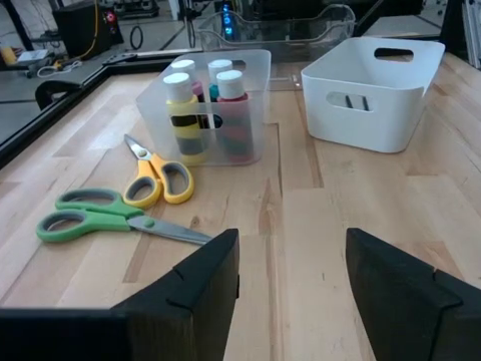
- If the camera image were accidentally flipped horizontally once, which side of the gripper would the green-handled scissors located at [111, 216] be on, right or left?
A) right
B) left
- A) right
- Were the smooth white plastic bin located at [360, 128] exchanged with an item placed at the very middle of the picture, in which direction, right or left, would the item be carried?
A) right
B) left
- A) right
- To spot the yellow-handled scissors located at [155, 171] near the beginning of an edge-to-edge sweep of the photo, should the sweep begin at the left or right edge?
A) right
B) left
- B) left
